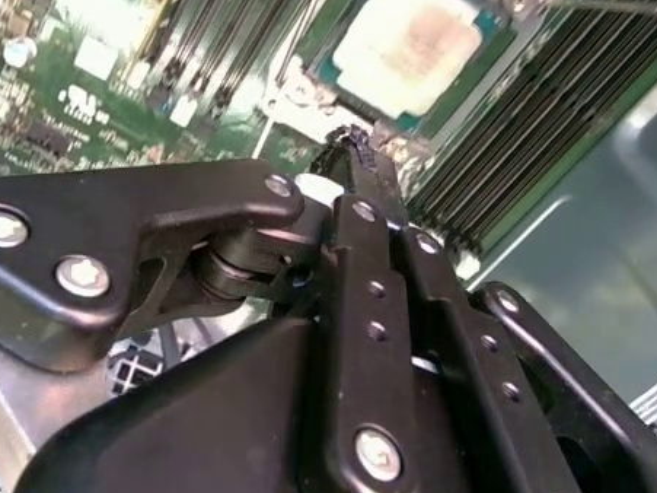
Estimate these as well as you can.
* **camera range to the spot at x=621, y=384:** 18 cm
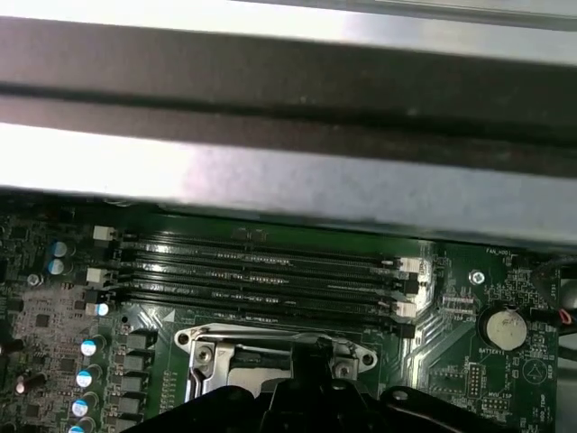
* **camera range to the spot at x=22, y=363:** 18 cm
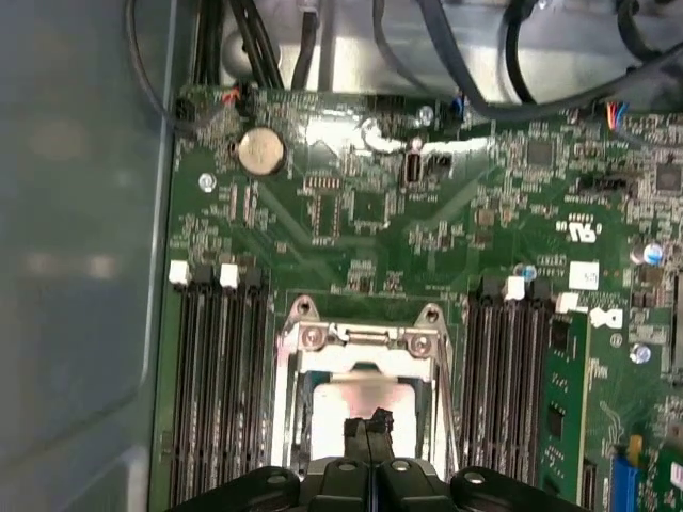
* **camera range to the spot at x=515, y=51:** 19 cm
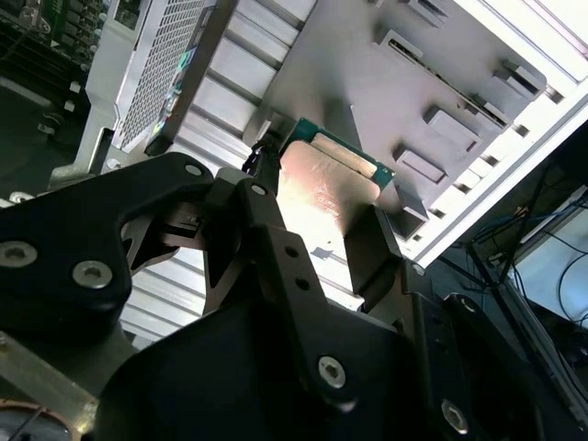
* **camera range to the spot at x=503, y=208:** 135 cm
